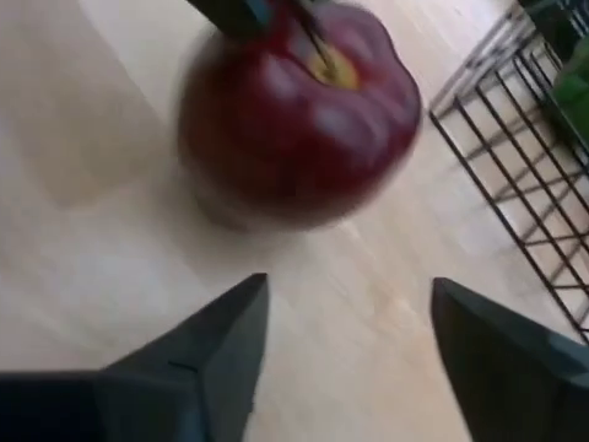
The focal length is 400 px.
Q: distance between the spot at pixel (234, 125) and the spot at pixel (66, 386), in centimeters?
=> roughly 7.1 centimeters
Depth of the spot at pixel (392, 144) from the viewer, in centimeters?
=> Roughly 10.5 centimeters.
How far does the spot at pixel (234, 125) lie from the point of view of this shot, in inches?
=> About 3.8 inches from the camera.
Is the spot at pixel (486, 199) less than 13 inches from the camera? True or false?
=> true
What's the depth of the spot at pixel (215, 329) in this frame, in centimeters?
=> Looks like 7.2 centimeters.
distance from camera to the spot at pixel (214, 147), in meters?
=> Roughly 0.102 meters from the viewpoint.
